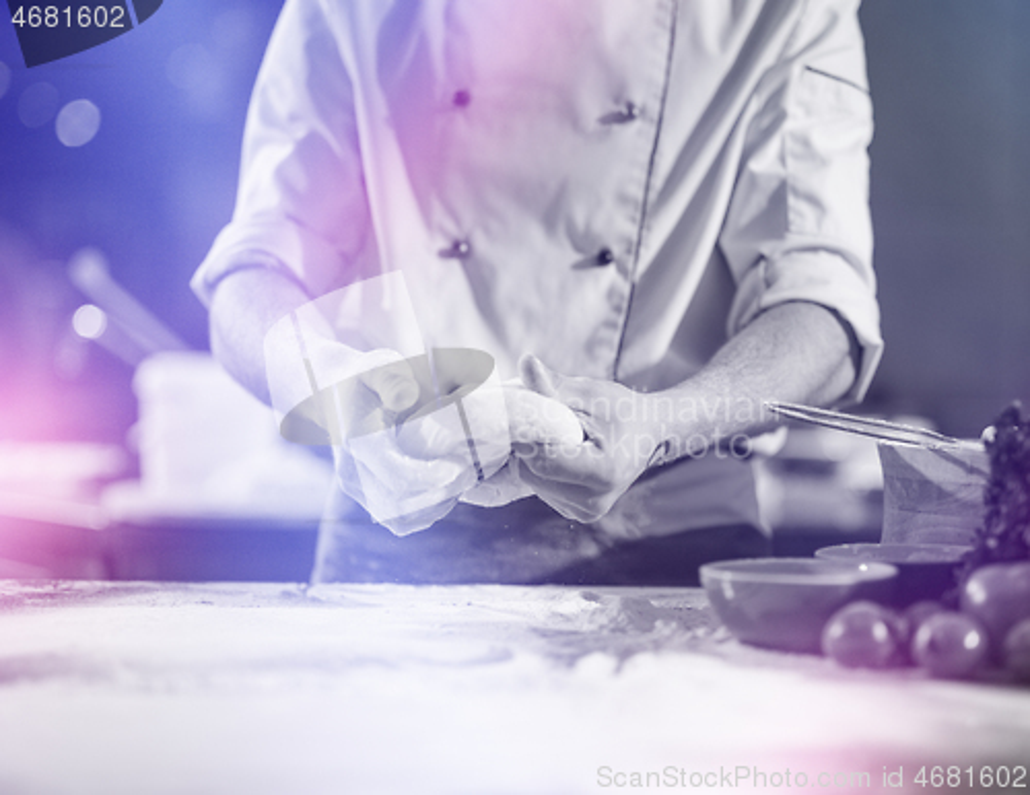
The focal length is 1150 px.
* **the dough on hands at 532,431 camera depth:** 67.4 centimetres
